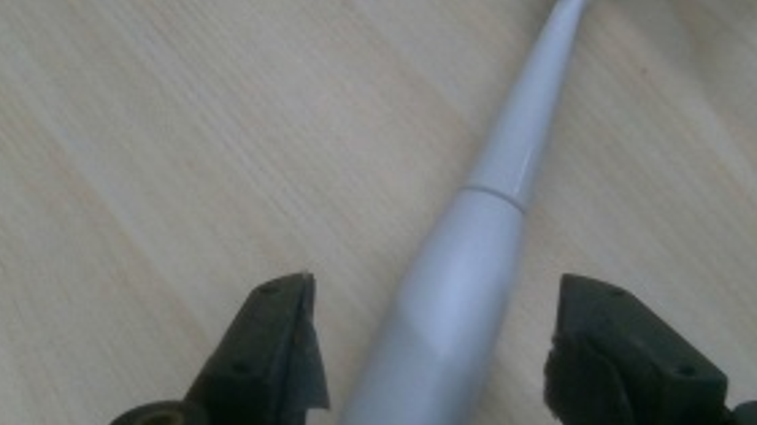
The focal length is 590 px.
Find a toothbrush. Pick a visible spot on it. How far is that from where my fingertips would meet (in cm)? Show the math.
Where the fingertips would meet: at (426, 312), depth ≈ 11.2 cm
Toothbrush: at (444, 347), depth ≈ 12.2 cm
Ahead = object depth − fingertip depth = 12.2 − 11.2 = 1.0 cm
Right of the fingertips ≈ 0.5 cm
Down from the fingertips ≈ 0.8 cm
Distance = √(ahead² + right² + down²) = √(1.0² + 0.5² + 0.8²) = 1.4 cm
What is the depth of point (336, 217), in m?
0.143
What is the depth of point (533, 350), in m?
0.138
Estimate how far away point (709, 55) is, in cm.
15.4
